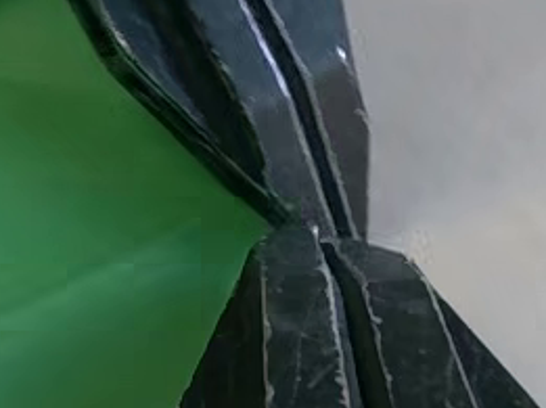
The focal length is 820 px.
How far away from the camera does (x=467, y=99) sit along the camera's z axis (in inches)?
5.31

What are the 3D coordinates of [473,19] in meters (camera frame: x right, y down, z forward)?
(0.035, -0.033, 0.143)

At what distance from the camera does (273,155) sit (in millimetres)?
102

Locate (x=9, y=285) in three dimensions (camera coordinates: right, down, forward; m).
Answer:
(-0.034, 0.011, 0.107)

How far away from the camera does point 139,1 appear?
0.100 metres

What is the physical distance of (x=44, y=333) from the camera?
0.342 feet

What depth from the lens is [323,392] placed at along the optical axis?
0.067 meters

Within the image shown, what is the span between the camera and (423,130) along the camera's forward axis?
131 millimetres

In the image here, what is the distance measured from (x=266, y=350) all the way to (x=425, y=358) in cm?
1.4

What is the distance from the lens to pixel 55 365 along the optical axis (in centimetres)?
10.2

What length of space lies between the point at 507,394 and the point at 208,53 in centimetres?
5.2

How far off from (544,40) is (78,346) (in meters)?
0.094

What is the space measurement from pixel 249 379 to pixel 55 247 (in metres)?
0.052

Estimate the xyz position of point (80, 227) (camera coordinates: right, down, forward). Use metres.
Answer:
(-0.027, 0.003, 0.113)

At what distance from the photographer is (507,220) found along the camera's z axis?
12.5cm

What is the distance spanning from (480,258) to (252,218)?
3.4 centimetres

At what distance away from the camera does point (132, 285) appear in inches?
4.33
